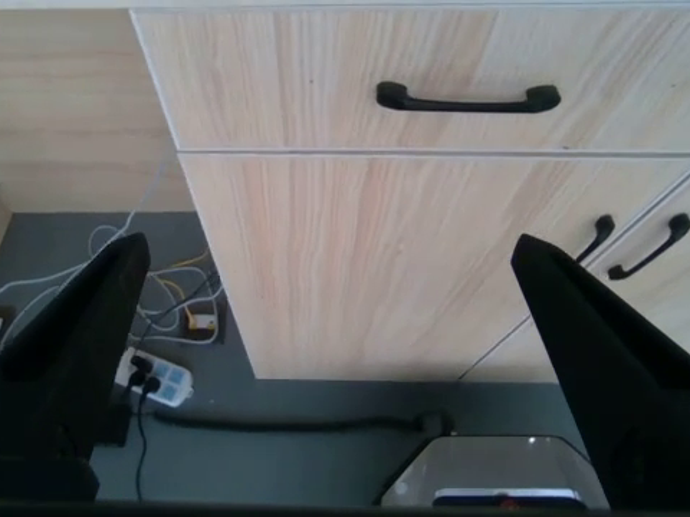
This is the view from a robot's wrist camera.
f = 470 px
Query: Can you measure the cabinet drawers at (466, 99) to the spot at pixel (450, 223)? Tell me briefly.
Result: The cabinet drawers at (466, 99) and the spot at pixel (450, 223) are 16.4 centimeters apart.
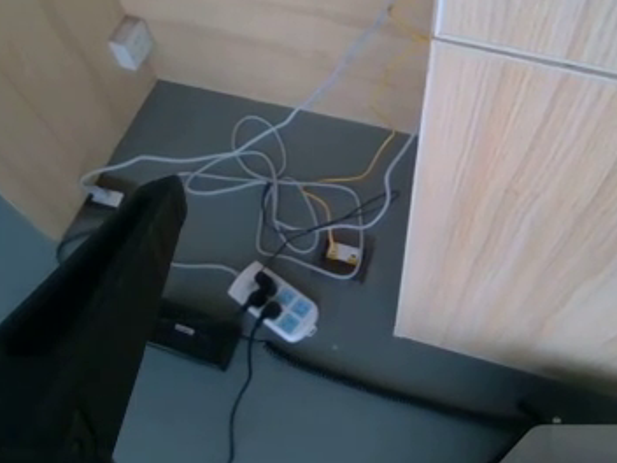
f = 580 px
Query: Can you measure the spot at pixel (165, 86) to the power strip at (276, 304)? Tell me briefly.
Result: The spot at pixel (165, 86) and the power strip at (276, 304) are 56.9 centimeters apart.
